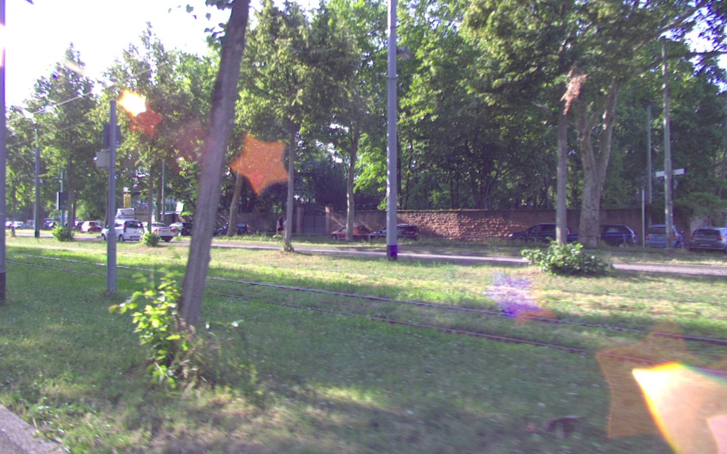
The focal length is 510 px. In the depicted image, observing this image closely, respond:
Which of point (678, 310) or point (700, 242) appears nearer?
point (678, 310)

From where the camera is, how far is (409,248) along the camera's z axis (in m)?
29.4

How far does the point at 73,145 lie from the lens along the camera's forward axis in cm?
2949

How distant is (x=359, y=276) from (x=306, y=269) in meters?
2.77

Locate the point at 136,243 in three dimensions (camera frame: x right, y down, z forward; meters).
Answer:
(-13.82, 0.96, 30.09)

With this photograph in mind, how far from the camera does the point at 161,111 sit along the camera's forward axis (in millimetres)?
22937

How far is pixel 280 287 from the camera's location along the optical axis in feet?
35.0

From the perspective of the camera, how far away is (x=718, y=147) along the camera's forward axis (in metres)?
52.2

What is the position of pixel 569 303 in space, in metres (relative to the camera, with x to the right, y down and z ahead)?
(3.21, 1.16, 8.41)

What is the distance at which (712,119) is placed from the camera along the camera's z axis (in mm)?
54234

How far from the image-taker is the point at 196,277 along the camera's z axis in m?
12.6

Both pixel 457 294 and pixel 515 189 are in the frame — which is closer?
pixel 457 294

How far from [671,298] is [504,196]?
37883 mm

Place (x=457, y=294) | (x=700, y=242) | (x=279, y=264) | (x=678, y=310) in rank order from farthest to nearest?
(x=700, y=242) → (x=279, y=264) → (x=457, y=294) → (x=678, y=310)

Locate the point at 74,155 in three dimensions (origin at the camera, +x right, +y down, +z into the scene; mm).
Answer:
(-17344, -4146, 29154)

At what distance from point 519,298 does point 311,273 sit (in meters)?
6.05

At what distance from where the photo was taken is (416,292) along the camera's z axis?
9712mm

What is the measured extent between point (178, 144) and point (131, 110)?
2621 mm

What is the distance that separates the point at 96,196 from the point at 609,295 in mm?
58903

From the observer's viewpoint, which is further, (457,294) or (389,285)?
(389,285)

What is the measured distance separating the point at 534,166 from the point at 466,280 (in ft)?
88.0

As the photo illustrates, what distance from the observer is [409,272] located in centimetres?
1384

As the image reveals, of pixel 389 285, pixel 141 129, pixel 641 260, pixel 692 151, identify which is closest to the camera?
pixel 389 285
